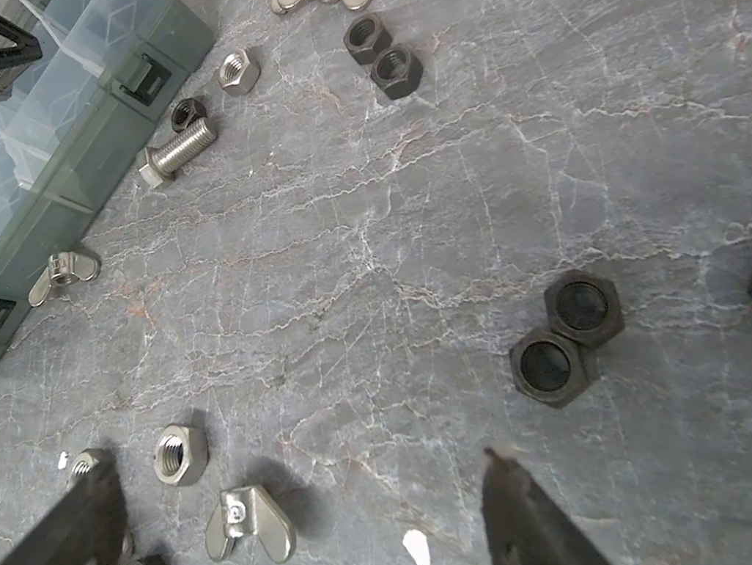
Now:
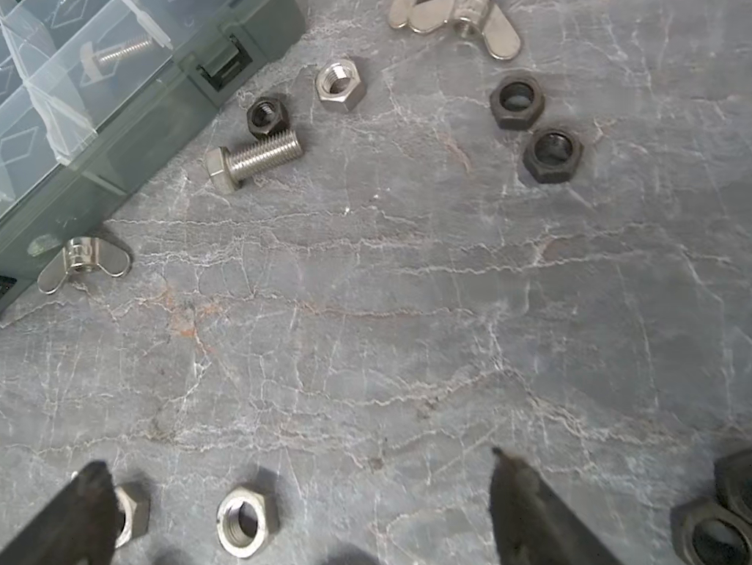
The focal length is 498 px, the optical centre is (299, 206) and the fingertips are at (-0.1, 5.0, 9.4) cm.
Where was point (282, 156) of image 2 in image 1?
[199, 143]
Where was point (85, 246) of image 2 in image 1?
[62, 259]
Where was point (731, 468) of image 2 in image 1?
[553, 294]
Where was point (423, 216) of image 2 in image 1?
[306, 158]
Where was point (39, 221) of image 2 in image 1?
[25, 246]
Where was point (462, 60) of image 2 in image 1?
[331, 21]
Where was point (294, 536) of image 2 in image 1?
[220, 462]
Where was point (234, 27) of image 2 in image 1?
[141, 45]
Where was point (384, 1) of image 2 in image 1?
out of view
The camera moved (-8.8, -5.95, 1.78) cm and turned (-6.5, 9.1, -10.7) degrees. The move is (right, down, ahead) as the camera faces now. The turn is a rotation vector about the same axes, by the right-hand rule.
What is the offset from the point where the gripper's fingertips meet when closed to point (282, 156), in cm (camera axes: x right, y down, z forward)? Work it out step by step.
Match in image 1: (199, 143)
Lens distortion: small
With the camera's turn undone = (199, 143) rotated by (6.5, -9.1, 10.7) degrees = (130, 54)
Parallax in x = 130 - 282 = -152 px
Pixels from centre = 130 - 299 = -169 px
Depth = (focal length × move right - pixels from centre × move ahead) / parallax = (498 × (-8.8) - (-169) × 1.78) / (-152) = (-4382.4 - (-300.82)) / (-152) = -4081.58 / (-152) = 26.9 cm
Right of the camera ≈ -0.9 cm
Down from the camera ≈ -2.5 cm
Offset = (right, down, depth) - fingertips = (-0.9, -2.5, 26.9) - (-0.1, 5.0, 9.4) = (-0.8, -7.5, 17.5) cm
If I closed now, would that point be between the fingertips? no
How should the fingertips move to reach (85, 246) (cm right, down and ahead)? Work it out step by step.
Match in image 1: (62, 259)
Lens distortion: small
With the camera's turn undone = (62, 259) rotated by (6.5, -9.1, 10.7) degrees = (-44, 148)
Parallax in x = -44 - 85 = -129 px
Pixels from centre = -44 - 299 = -343 px
Depth = (focal length × move right - pixels from centre × move ahead) / parallax = (498 × (-8.8) - (-343) × 1.78) / (-129) = (-4382.4 - (-610.54)) / (-129) = -3771.86 / (-129) = 29.2 cm
Right of the camera ≈ -12.6 cm
Down from the camera ≈ 2.2 cm
Offset = (right, down, depth) - fingertips = (-12.6, 2.2, 29.2) - (-0.1, 5.0, 9.4) = (-12.5, -2.8, 19.8) cm
If I closed now, would that point be between the fingertips? no
